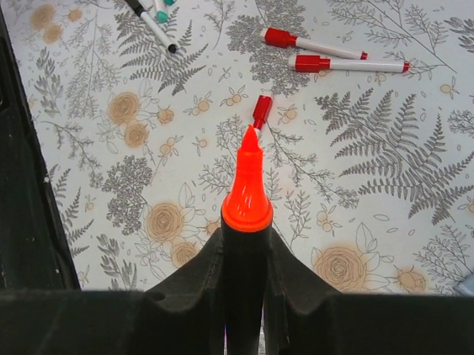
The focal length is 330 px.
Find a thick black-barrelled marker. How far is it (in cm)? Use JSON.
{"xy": [247, 325], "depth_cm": 12.3}
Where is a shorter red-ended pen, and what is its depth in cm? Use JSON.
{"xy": [262, 111], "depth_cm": 31.8}
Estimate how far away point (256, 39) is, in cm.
35.5
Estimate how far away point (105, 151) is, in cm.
36.6
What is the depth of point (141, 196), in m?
0.34
